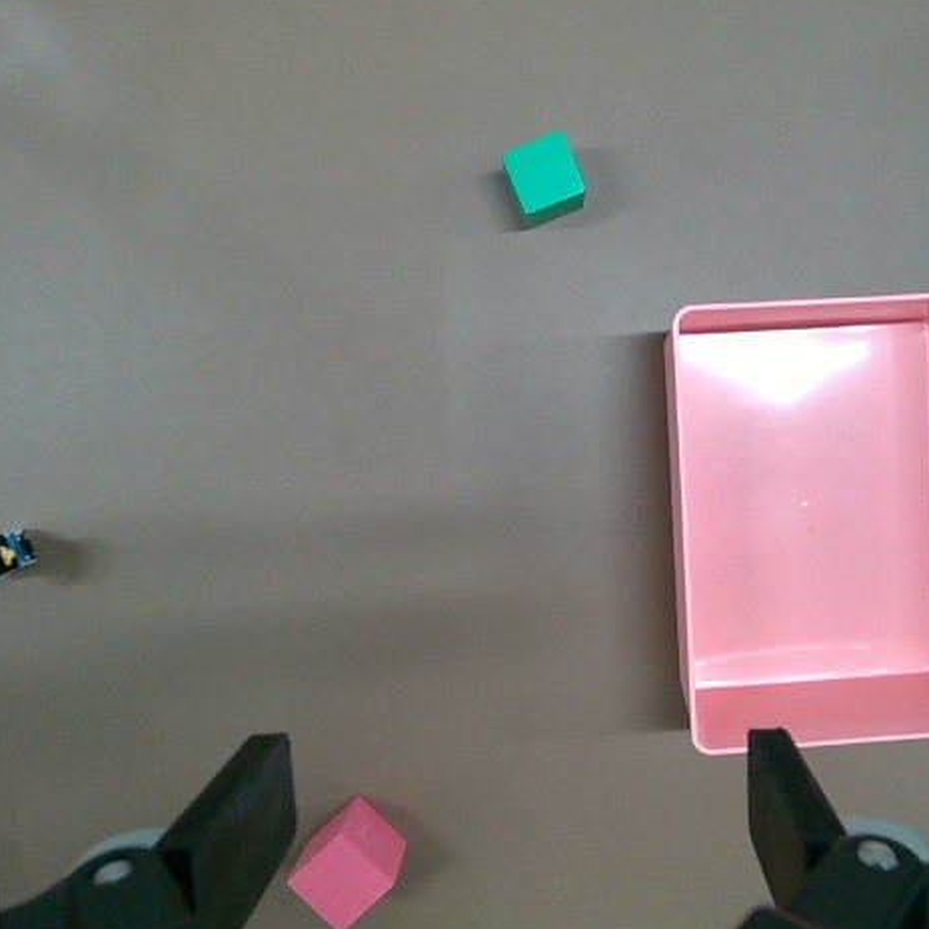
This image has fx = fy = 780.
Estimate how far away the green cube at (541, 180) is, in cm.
57.9
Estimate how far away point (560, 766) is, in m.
0.654
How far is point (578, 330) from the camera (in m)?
0.627
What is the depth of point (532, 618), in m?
0.643
